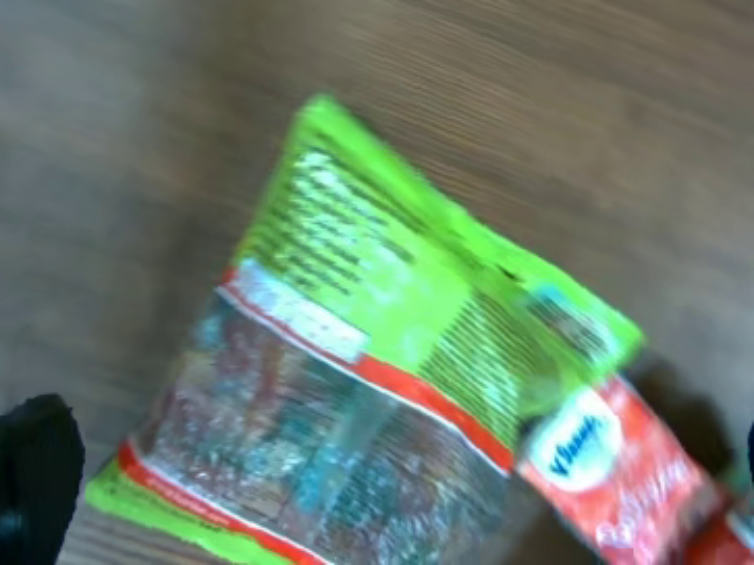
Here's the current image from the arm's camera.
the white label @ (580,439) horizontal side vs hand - right
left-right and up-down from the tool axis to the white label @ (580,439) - 5.9 cm right, 11.4 cm down
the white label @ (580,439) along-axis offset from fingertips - 10.8 cm
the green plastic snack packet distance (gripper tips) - 12.4 cm
